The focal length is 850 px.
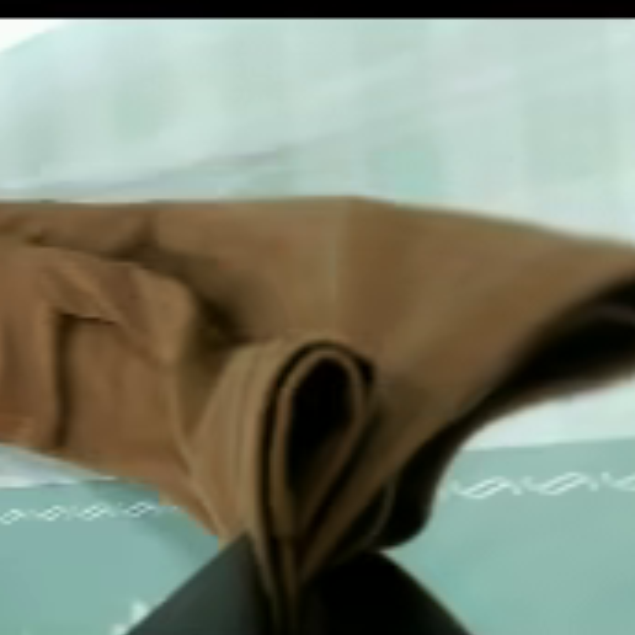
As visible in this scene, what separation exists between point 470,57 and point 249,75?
123 millimetres

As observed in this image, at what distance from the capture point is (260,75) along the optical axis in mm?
472

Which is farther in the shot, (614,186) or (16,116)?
(16,116)

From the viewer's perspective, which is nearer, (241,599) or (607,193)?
(241,599)

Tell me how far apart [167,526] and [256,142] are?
225 mm

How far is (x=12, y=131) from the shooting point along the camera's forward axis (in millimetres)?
546

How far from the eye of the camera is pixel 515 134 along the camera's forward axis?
41.3 centimetres

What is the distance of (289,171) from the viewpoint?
46.2 cm

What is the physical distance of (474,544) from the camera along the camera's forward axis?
16.10 inches

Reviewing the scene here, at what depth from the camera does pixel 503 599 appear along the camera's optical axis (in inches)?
15.82

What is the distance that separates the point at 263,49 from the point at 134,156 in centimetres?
10.0

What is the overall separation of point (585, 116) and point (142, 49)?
0.847ft

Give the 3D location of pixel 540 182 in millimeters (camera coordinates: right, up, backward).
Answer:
(104, 63, -407)

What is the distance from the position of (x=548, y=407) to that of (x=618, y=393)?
31mm

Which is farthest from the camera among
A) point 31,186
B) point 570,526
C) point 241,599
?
point 31,186

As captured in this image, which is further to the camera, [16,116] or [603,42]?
[16,116]

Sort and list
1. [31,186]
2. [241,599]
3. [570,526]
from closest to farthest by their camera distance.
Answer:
[241,599]
[570,526]
[31,186]

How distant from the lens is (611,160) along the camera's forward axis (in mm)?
395

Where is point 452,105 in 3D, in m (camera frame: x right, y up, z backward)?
(0.066, 0.104, -0.427)

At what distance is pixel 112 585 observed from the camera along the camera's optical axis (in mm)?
500

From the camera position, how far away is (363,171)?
44.4 cm

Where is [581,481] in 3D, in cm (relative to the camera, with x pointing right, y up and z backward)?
(12.2, -7.6, -39.2)
